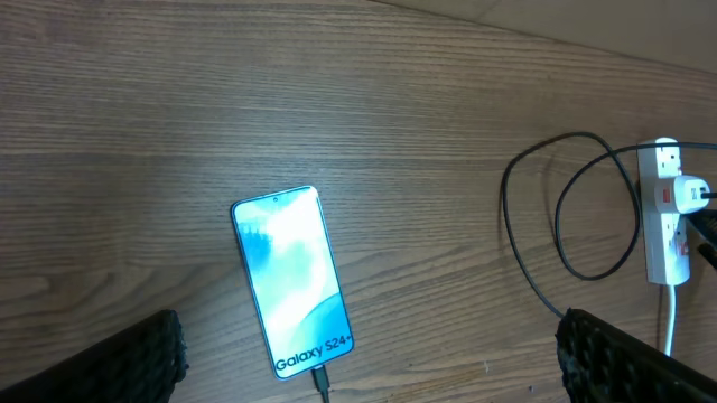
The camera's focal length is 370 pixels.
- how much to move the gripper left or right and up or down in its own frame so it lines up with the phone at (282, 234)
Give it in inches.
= left by 2.6, then down by 3.6
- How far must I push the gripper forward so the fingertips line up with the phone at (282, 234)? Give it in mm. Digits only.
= 200
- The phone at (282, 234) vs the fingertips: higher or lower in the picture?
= higher
